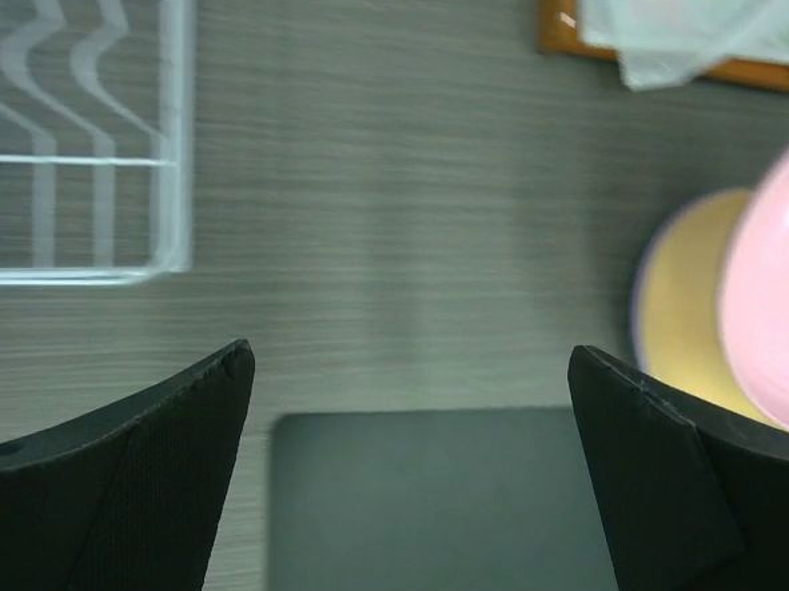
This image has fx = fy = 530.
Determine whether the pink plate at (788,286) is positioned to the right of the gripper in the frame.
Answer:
yep
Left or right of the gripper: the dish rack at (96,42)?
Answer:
left
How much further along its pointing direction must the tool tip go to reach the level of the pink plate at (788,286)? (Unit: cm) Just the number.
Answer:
8.9
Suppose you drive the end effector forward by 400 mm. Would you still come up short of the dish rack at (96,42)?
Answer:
nope
